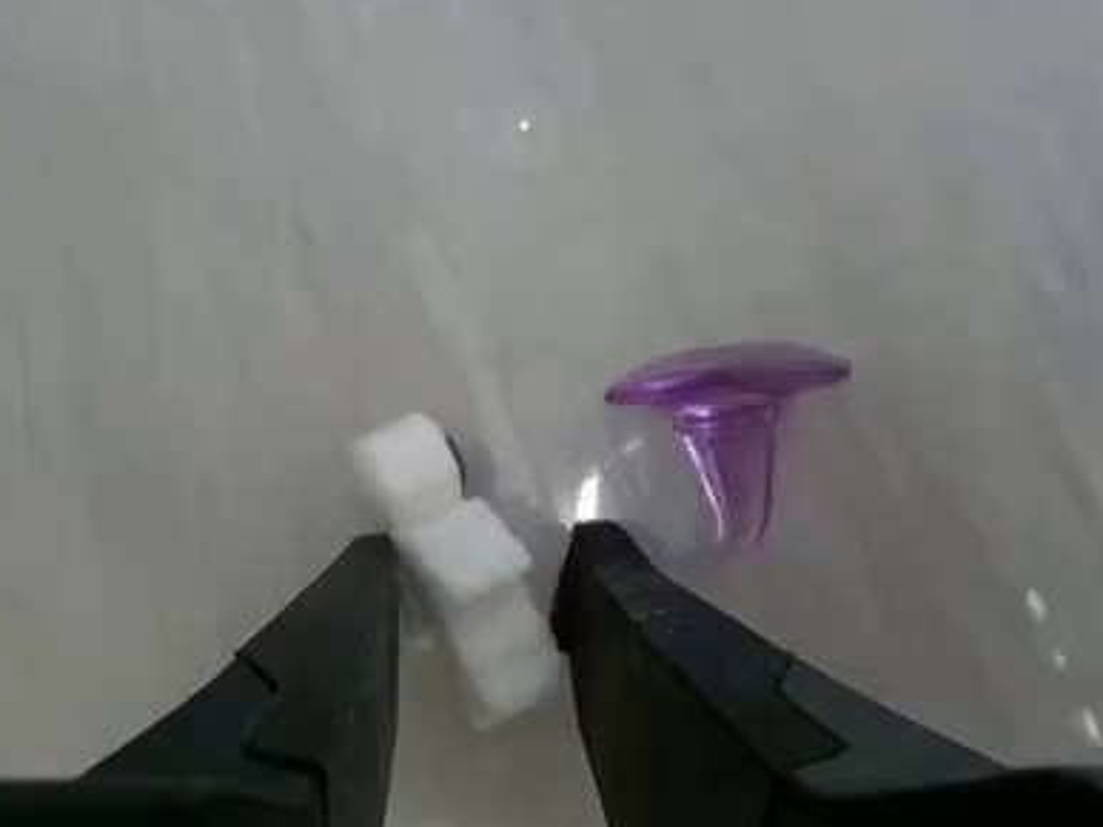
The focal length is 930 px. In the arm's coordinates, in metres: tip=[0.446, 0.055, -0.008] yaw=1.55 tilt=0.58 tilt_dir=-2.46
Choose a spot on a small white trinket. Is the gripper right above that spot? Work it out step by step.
Small white trinket: pixel (465, 580)
Spot straight below the gripper: (508, 590)
Error right in the picture: about 0.000 m
Error up in the picture: about 0.002 m
Picture right, in the arm's axes = (cos(yaw), sin(yaw)) = (cos(1.55), sin(1.55)) = (0.021, 1.000)
Picture up, in the arm's axes = (-sin(yaw), cos(yaw)) = (-1.000, 0.021)
Move = error right * picture right + error up * picture up = 0.000 * (0.021, 1.000) + 0.002 * (-1.000, 0.021) = (-0.002, 0.000) m
Target = tip + move = (0.446, 0.055) + (-0.002, 0.000) = (0.444, 0.055) m
Length of the move = sqrt((-0.002)^2 + 0.000^2) = 0.002 m
Lined up (within 0.02 m)? 0.002 < 0.02, so yes
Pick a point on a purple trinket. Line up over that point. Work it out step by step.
Purple trinket: pixel (731, 417)
Spot straight below the gripper: (508, 590)
Error right in the picture: about 0.026 m
Error up in the picture: about 0.019 m
Picture right, in the arm's axes = (cos(yaw), sin(yaw)) = (cos(1.55), sin(1.55)) = (0.021, 1.000)
Picture up, in the arm's axes = (-sin(yaw), cos(yaw)) = (-1.000, 0.021)
Move = error right * picture right + error up * picture up = 0.026 * (0.021, 1.000) + 0.019 * (-1.000, 0.021) = (-0.018, 0.026) m
Target = tip + move = (0.446, 0.055) + (-0.018, 0.026) = (0.428, 0.081) m
Length of the move = sqrt((-0.018)^2 + 0.026^2) = 0.032 m
Lined up before moving (within 0.02 m)? 0.032 >= 0.02, so no
